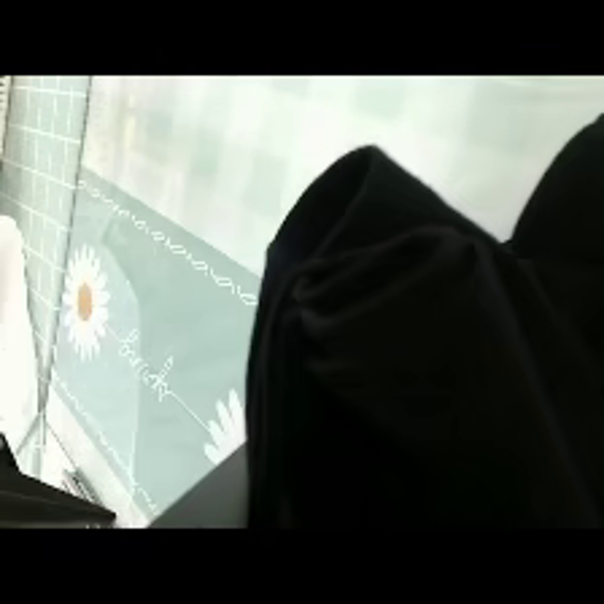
depth of the point at x=157, y=222 - 22.0 inches
larger camera distance the point at x=195, y=446 or the point at x=114, y=235 - the point at x=114, y=235
farther item, the point at x=138, y=165 vs the point at x=49, y=184 - the point at x=49, y=184
farther of the point at x=146, y=246 and the point at x=230, y=160 - the point at x=146, y=246
real distance the point at x=146, y=246 to the point at x=49, y=184 - 10.8 inches
